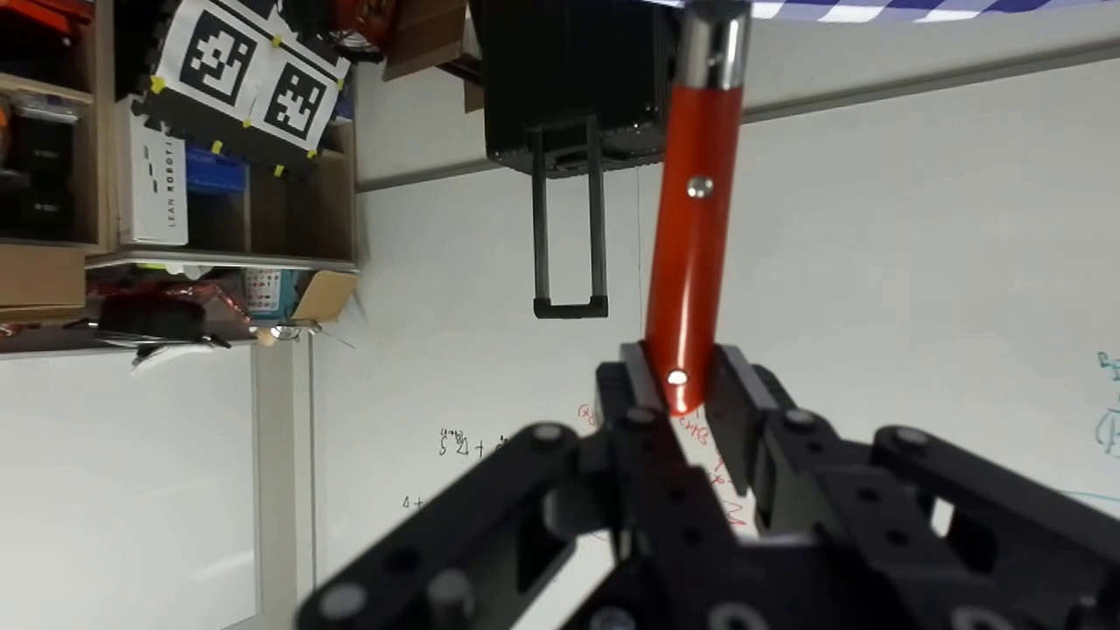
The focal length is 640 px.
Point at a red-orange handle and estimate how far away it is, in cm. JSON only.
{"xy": [705, 110], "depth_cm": 14.5}
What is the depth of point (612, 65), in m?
1.14
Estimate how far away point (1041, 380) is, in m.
1.07
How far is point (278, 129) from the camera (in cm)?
173.4
